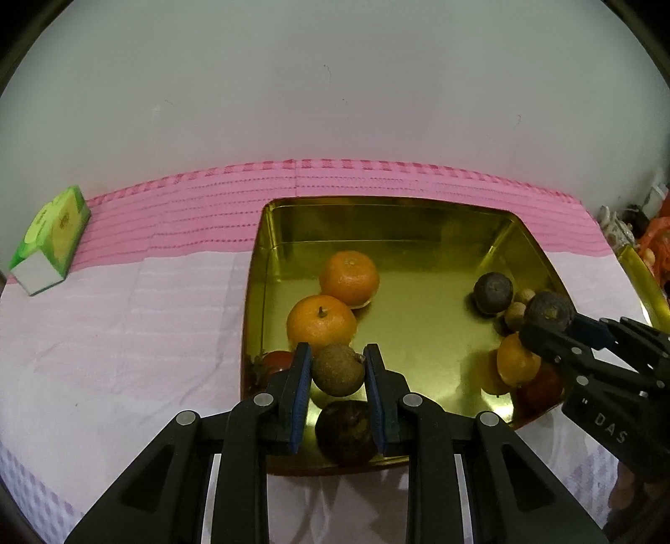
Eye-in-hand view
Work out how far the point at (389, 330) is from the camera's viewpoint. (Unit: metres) 0.179 metres
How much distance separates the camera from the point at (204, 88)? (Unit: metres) 0.209 metres
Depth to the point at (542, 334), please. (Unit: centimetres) 11.5 centimetres
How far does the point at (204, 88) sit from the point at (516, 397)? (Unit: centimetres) 43.7 centimetres
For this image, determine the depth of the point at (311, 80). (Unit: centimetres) 22.9 centimetres
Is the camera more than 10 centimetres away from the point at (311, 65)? yes
